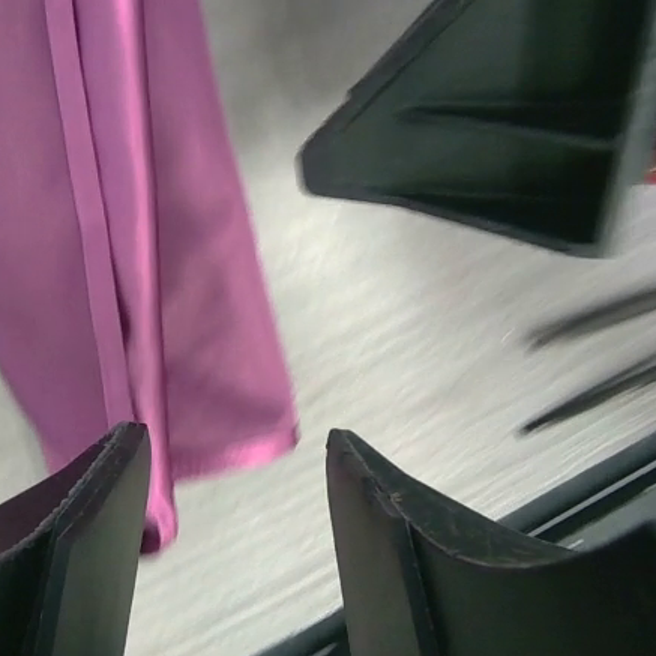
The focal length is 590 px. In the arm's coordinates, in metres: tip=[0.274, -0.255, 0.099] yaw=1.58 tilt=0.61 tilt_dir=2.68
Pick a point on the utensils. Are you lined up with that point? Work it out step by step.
Utensils: at (626, 382)
Spot straight below the gripper: (176, 349)
Offset right in the image ≈ 0.247 m
Offset up in the image ≈ -0.046 m
Image right, in the arm's axes = (cos(yaw), sin(yaw)) = (cos(1.58), sin(1.58)) = (-0.009, 1.000)
Image up, in the arm's axes = (-sin(yaw), cos(yaw)) = (-1.000, -0.009)
Move = offset right × image right + offset up × image up = 0.247 × (-0.009, 1.000) + (-0.046) × (-1.000, -0.009) = (0.044, 0.247) m
New position = tip + move = (0.274, -0.255) + (0.044, 0.247) = (0.318, -0.008) m
Length of the move = √(0.044² + 0.247²) = 0.251 m
Lined up (within 0.02 m)? 0.251 ≥ 0.02, so no
